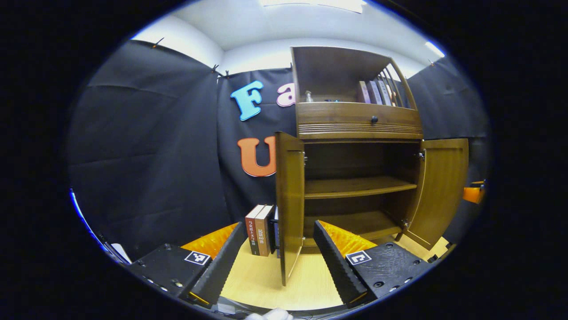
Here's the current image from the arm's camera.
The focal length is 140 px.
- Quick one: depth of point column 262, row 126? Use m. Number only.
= 0.922
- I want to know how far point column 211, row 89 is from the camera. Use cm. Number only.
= 78.7
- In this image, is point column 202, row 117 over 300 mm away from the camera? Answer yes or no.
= Yes.
